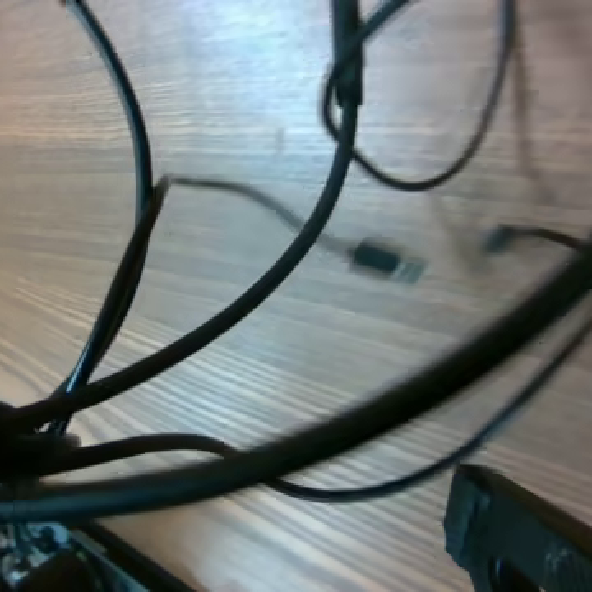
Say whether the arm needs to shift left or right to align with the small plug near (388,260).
I'm going with right.
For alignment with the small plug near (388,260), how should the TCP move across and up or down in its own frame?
It's 8.2 cm to the right and 2.2 cm down.
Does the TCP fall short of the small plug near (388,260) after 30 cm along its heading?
no
